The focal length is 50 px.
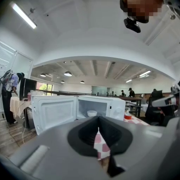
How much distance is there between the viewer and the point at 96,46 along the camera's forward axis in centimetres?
141.2

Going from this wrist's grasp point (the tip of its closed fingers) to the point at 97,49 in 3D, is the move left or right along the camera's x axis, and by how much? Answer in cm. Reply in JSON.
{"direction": "right", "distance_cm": 18.3}

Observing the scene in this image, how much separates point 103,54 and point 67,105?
1614mm

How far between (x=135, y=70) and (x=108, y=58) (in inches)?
160.63

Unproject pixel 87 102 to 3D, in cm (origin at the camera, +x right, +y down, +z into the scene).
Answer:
(-3.8, 17.3, 72.6)

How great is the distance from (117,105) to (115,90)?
5330 mm

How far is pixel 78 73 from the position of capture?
18.145ft

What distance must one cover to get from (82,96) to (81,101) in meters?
0.11

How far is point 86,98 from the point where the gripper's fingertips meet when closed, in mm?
380

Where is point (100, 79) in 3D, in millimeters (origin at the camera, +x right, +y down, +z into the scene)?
(1115, -1059, 5414)

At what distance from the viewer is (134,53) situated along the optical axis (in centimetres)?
119.7

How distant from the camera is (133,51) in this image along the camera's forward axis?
120.7 cm

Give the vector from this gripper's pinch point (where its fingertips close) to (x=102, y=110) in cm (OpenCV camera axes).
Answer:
(14.2, 22.0, 56.2)

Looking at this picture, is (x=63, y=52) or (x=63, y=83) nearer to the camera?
(x=63, y=52)

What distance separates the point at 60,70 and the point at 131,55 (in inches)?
233.30

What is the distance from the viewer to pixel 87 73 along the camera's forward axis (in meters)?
5.56

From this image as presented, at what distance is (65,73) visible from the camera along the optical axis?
3.25 m

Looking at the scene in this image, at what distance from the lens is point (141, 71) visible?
3074 mm

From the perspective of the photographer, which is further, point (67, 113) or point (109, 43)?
point (109, 43)

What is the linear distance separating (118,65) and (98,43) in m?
3.05

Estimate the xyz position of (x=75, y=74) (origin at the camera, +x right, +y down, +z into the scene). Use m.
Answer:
(-1.577, -1.667, 5.525)

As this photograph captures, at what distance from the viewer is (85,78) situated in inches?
221.28

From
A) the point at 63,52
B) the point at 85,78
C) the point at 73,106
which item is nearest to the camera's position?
the point at 73,106

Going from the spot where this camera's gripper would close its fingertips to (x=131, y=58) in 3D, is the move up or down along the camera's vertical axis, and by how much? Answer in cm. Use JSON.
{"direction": "up", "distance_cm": 107.1}

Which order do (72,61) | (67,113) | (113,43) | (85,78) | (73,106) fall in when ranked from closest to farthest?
(67,113), (73,106), (113,43), (72,61), (85,78)

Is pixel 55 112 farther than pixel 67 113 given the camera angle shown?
No

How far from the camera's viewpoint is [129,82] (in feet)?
16.16
